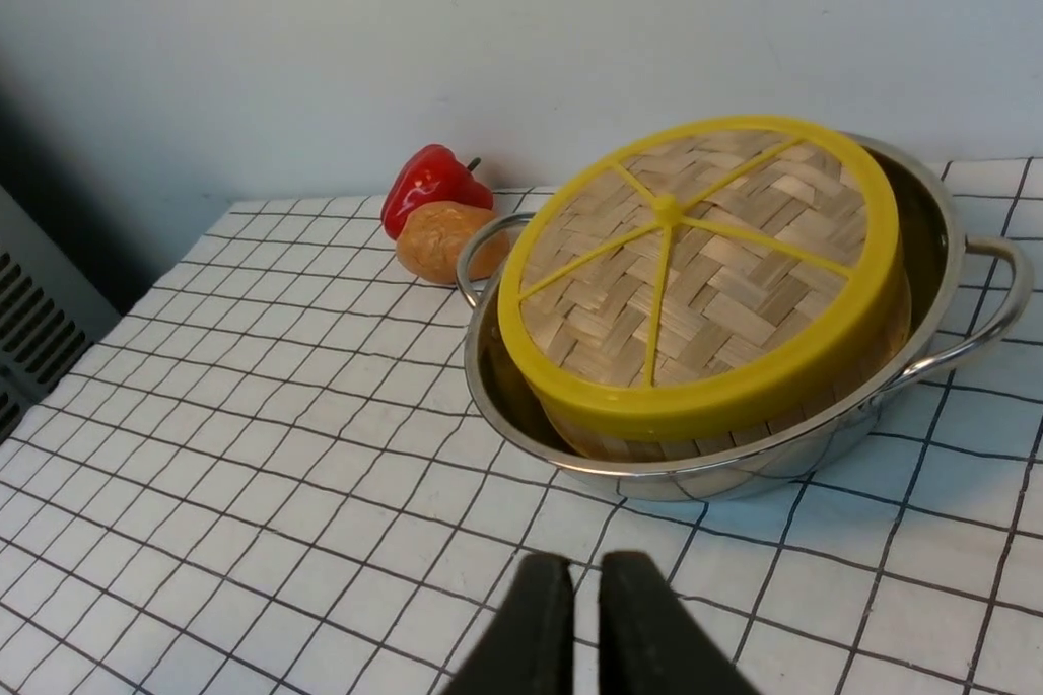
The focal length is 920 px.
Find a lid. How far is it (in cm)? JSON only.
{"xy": [722, 226], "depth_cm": 48.5}
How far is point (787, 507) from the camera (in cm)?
48.2
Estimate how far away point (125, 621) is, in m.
0.638
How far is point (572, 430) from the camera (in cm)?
50.2
